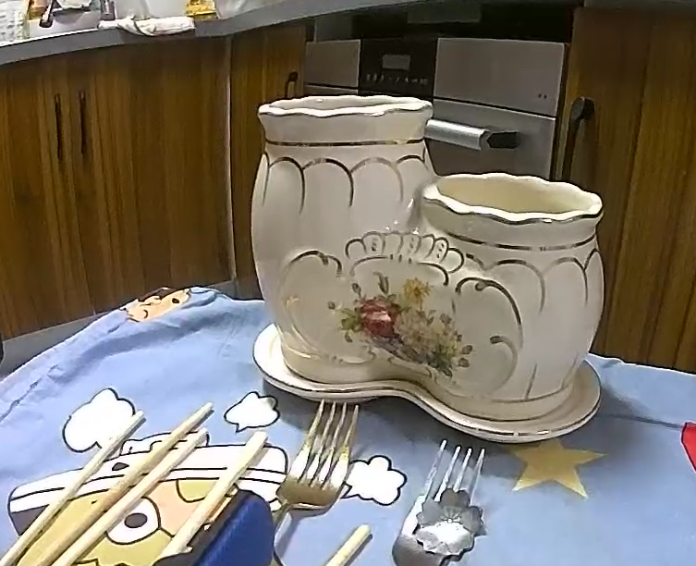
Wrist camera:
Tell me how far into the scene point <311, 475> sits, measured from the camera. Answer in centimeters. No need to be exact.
25 cm

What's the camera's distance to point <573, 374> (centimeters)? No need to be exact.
25 cm

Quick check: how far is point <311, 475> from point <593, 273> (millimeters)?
154 mm

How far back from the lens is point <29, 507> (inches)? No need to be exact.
9 in

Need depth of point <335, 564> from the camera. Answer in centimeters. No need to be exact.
20 cm

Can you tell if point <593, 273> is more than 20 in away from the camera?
no

